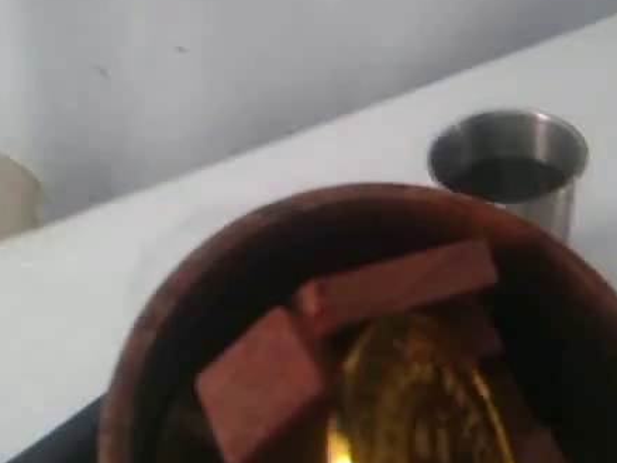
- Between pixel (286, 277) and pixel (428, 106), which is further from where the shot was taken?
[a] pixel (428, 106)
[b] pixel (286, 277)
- [a]
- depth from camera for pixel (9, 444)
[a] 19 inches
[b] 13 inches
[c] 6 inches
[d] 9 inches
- [a]
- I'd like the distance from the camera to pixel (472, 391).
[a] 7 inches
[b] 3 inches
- [b]
